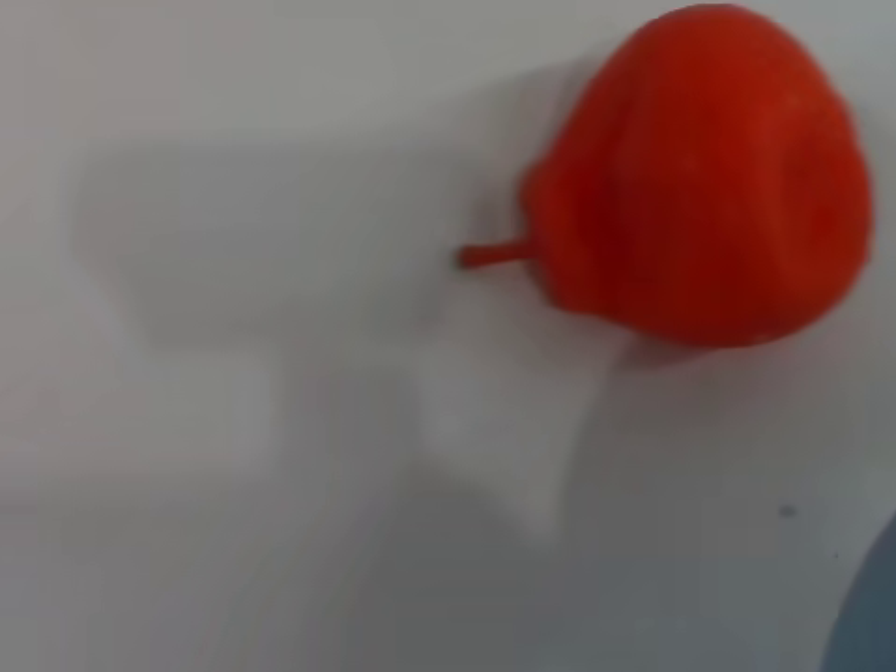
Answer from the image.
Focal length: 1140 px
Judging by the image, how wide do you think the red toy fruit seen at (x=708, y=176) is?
Best guess: 3.2 in.
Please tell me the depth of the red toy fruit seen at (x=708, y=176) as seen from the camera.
The camera is 9.9 in from the red toy fruit seen at (x=708, y=176).
